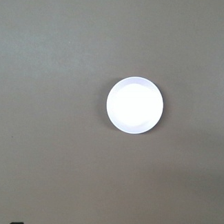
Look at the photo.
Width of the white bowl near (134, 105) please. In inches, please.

4.9 in

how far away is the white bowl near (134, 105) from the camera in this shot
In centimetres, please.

60.1 cm

